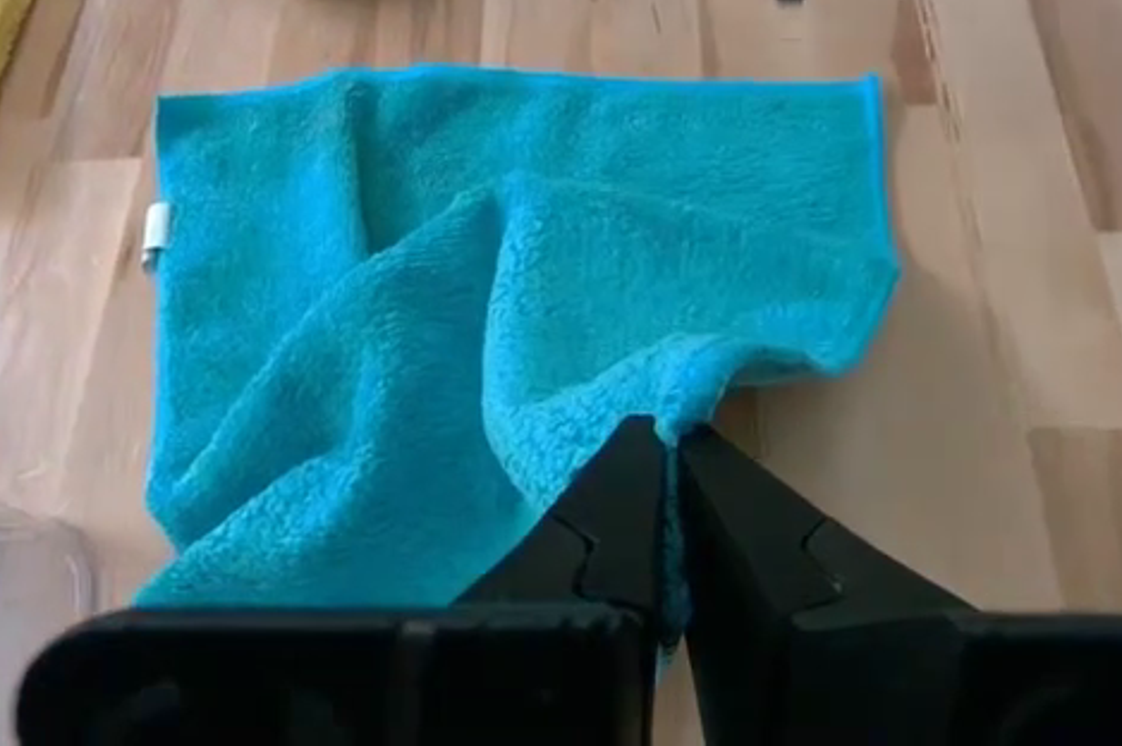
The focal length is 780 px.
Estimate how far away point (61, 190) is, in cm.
30.7
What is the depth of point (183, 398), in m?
0.258
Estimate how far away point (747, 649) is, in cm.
6.7
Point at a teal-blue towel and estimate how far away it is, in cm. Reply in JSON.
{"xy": [678, 424], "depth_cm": 10.0}
